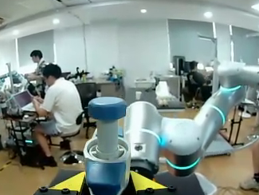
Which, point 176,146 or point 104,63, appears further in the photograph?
point 104,63

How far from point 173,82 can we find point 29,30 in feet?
15.309

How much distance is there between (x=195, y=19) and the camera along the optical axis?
4.765 meters

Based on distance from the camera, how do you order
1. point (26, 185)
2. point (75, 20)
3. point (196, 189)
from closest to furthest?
point (196, 189) → point (26, 185) → point (75, 20)

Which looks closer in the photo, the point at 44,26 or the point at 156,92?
the point at 156,92

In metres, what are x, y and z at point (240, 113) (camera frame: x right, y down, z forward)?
(2.849, 0.332, 3.643)

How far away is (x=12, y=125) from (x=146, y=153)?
2.118 metres

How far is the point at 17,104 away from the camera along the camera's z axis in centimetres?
189.7

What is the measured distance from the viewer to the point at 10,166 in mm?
1811

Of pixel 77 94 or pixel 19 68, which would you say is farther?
pixel 19 68

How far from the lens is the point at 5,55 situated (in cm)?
477.2

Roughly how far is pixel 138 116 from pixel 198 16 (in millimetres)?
5034

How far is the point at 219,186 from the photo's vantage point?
150.2 cm

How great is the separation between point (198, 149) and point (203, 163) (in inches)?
76.37

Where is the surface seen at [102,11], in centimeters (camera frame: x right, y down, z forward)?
(-61.2, -216.7, 383.5)

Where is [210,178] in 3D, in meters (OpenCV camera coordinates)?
(0.973, 0.907, 1.656)

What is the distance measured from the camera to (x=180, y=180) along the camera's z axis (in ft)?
2.284

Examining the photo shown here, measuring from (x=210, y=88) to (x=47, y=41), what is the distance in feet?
17.220

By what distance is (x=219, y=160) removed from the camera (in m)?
1.984

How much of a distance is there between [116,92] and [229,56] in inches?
171.04

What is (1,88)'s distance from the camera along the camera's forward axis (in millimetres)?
2137

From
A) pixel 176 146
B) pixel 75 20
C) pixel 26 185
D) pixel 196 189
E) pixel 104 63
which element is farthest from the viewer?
pixel 104 63

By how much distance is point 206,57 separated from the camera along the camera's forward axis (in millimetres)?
5200
